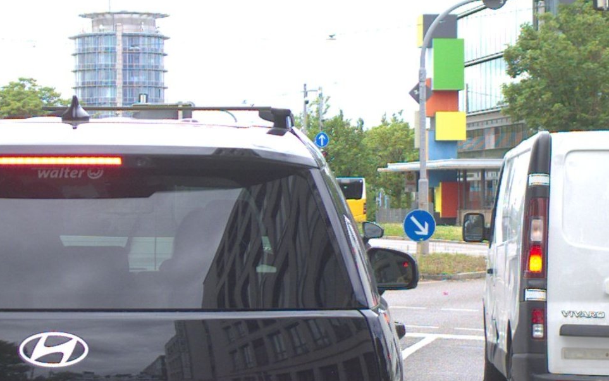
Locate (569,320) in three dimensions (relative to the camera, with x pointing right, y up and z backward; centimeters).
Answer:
(159, -77, -1306)

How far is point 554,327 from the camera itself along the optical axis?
13.0 metres

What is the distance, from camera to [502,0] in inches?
1911

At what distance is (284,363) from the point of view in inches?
204

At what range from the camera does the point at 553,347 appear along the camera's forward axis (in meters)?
13.0

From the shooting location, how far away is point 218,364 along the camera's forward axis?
560 cm

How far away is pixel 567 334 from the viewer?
13079 mm

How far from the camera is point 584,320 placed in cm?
1309

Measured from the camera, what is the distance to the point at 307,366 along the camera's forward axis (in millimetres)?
5221

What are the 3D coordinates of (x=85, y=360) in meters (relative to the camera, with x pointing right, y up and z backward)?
(-0.51, -0.39, -5.03)

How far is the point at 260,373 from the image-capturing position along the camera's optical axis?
5221 millimetres

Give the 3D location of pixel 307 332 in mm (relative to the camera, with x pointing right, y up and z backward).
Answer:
(7, -341, -5220)
